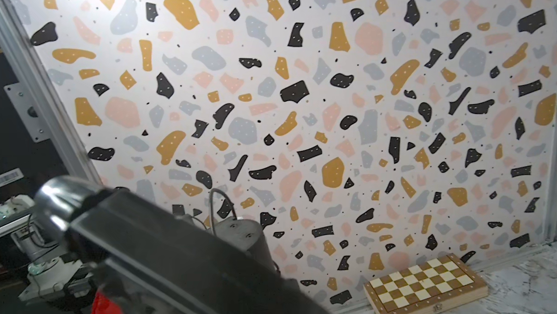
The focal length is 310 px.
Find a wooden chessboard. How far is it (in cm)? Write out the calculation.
Location: (419, 291)
Edge pixels: (373, 307), (474, 272)
Span in pixels = sqrt((474 - 373)^2 + (307 - 272)^2) = 107 px
True span ≈ 24.6 cm
Distance = focal length * true span / span in pixels = 310 * 24.6 / 107 = 71.3 cm
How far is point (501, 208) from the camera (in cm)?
78.9
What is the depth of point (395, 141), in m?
0.70
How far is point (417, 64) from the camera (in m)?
0.64
